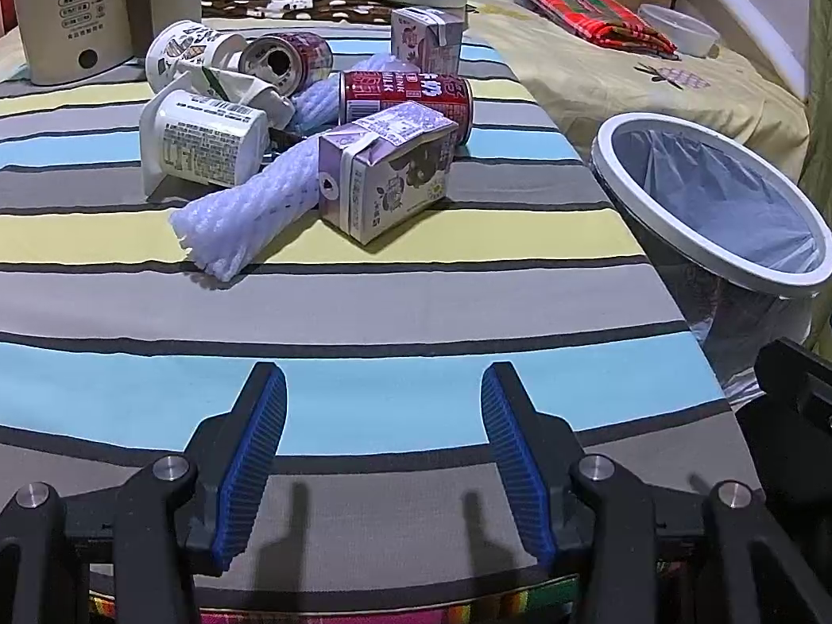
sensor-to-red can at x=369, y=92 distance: 296 mm
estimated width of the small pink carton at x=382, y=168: 76 mm
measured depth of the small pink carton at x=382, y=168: 228 mm
